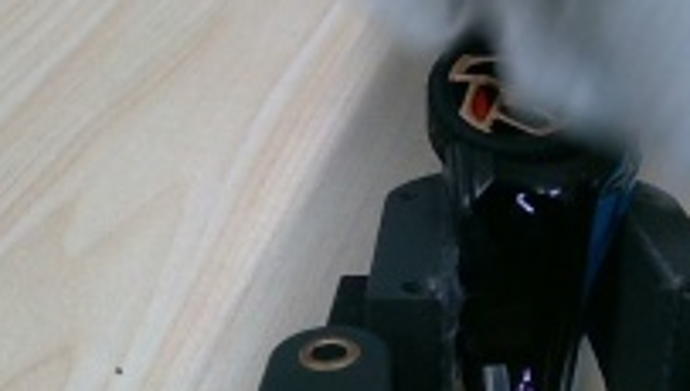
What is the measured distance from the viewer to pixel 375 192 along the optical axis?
6.46 inches

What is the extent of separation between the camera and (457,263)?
8.4 centimetres

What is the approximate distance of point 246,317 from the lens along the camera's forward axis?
151 millimetres

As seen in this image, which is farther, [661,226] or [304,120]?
[304,120]

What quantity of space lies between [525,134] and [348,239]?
85mm

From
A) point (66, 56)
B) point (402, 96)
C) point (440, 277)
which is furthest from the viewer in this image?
point (66, 56)

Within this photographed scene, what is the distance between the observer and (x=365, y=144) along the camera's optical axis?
0.567 feet

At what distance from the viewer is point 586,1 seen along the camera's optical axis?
0.070 meters

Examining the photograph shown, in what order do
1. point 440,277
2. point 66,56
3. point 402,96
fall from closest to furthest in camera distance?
point 440,277
point 402,96
point 66,56

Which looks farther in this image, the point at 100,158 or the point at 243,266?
the point at 100,158

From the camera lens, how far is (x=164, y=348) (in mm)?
150

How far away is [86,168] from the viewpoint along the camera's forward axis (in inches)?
7.18

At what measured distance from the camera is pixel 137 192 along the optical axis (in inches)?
6.91

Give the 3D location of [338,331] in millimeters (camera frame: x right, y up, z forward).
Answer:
(0, -13, 74)

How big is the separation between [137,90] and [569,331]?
0.141 meters

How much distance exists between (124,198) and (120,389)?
0.151 feet

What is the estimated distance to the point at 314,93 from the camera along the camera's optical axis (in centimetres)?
18.5

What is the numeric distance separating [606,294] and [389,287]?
3.1 centimetres

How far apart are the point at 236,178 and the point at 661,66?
118 millimetres

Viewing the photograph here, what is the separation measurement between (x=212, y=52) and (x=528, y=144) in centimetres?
13.9

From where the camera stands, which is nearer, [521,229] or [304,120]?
[521,229]

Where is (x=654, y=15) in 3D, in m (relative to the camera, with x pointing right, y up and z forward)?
(0.029, 0.017, 0.066)

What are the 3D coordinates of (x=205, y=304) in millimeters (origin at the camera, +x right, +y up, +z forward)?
(-27, -22, 154)
